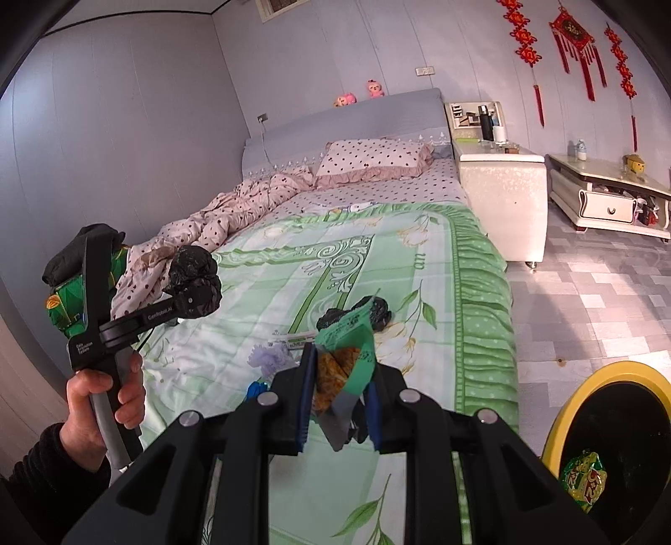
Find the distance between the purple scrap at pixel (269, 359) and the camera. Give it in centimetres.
About 38.2 centimetres from the camera.
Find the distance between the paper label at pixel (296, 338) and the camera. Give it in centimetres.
About 44.2 centimetres from the camera.
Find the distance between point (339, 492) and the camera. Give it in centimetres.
About 20.8 centimetres from the camera.
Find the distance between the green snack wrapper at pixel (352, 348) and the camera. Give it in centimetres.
About 11.2 centimetres from the camera.
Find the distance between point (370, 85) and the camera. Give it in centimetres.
About 172.2 centimetres from the camera.
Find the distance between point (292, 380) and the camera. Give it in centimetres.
About 9.3 centimetres from the camera.
